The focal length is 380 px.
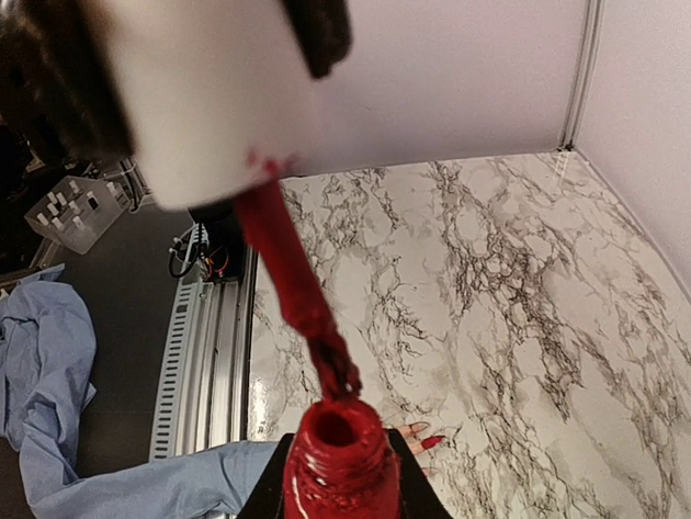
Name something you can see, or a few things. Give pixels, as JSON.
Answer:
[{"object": "dark red bottle", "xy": [340, 463]}, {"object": "brush", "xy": [296, 275]}]

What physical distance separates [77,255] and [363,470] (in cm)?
83.4

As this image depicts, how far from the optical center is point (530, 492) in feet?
1.08

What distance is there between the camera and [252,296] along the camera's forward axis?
21.83 inches

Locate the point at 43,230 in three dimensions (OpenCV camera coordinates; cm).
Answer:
(-71.8, -6.7, 70.1)

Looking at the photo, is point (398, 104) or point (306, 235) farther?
point (398, 104)

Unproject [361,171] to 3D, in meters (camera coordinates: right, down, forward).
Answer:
(0.032, -0.175, 0.743)

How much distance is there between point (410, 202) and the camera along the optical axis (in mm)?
666

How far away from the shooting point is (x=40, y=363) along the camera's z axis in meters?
0.43

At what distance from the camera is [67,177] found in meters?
0.79

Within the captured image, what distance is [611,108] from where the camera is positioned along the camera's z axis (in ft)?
2.03

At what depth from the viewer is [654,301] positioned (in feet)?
1.52

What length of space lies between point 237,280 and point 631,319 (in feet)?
2.02

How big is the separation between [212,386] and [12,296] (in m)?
0.45

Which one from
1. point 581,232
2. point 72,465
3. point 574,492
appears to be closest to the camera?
point 574,492

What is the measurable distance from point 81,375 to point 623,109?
1.07m

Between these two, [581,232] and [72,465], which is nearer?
[72,465]

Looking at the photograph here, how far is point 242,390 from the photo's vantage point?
1.486ft
